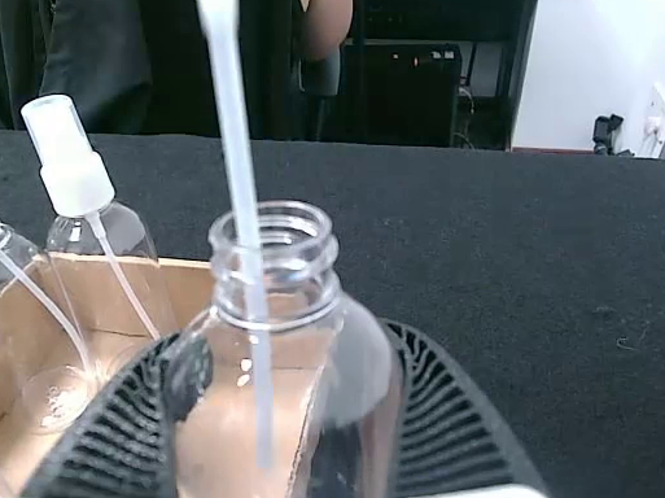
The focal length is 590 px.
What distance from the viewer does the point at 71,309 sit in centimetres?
24.9

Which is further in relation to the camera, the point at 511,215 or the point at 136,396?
the point at 511,215

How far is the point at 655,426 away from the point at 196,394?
0.223m

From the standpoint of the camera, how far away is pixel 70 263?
0.231 metres

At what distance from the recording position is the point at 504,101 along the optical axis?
6.387ft

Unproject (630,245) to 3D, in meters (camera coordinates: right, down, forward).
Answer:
(0.171, -0.002, 0.345)

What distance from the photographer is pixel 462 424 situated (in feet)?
0.311

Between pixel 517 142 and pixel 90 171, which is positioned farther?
pixel 517 142

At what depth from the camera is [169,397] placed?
10.6cm

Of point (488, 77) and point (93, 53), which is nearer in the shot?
point (93, 53)

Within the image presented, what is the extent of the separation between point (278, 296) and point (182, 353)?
0.077 feet

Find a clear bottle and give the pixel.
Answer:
(280, 358)

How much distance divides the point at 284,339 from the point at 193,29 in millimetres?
597

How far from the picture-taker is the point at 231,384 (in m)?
0.105

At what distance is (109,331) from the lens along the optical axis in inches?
10.09

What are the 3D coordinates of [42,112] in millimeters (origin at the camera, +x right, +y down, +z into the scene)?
(-102, -48, 204)

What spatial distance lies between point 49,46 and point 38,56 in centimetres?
2.8

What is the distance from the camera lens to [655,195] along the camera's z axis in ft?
1.245
